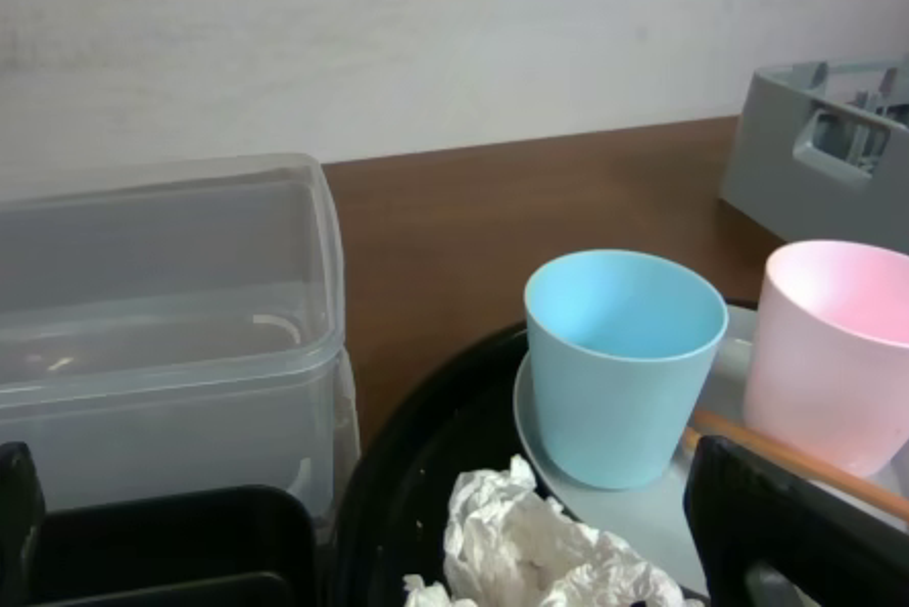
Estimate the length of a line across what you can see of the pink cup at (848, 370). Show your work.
True size ≈ 9.5 cm
Edge pixels: (811, 455), (901, 254)
Apparent size = √((901 − 811)² + (455 − 254)²) = 220 px
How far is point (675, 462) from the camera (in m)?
0.302
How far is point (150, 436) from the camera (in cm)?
25.4
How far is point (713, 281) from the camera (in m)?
0.439
